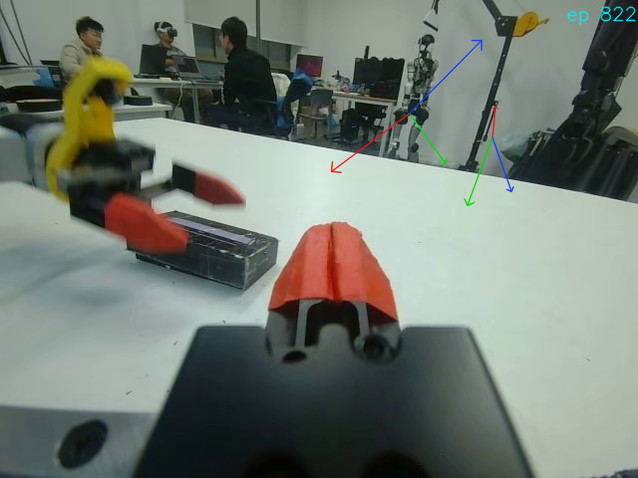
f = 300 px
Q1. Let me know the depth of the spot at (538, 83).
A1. 7.7 feet.

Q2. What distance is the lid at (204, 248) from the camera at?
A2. 0.7 feet.

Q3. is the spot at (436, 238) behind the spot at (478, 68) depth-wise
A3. No.

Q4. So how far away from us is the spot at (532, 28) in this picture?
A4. 7.0 feet.

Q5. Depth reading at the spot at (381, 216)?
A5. 1.3 feet.

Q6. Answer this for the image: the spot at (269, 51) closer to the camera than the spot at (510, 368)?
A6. No.

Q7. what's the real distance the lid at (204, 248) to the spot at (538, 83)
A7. 10.2 feet.

